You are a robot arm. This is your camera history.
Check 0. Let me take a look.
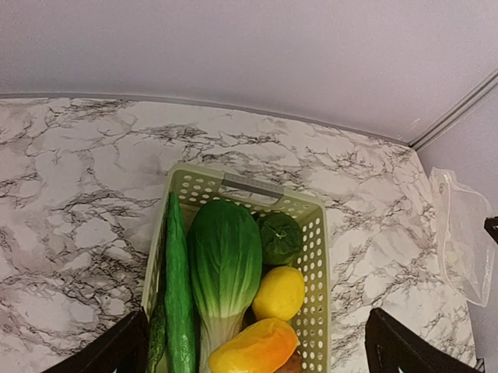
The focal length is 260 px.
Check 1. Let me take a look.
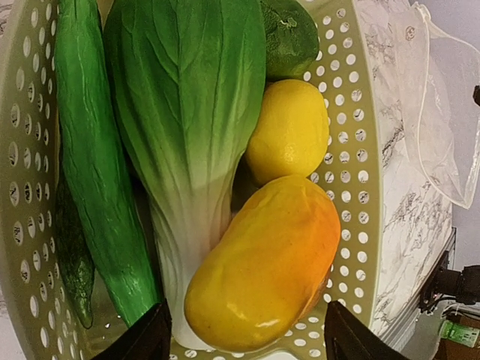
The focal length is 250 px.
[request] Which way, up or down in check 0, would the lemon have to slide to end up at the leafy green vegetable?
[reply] up
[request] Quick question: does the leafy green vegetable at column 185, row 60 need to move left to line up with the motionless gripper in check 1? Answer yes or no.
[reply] no
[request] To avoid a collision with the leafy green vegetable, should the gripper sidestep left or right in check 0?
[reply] right
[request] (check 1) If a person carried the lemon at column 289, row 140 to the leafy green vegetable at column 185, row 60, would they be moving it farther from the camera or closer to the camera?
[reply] closer
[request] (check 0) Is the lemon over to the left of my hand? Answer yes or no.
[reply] no
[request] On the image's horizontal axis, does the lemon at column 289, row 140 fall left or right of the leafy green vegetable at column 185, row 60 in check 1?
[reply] right
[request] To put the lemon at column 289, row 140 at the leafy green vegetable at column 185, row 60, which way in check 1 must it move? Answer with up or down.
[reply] up
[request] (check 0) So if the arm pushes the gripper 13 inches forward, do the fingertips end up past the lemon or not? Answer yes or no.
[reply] yes
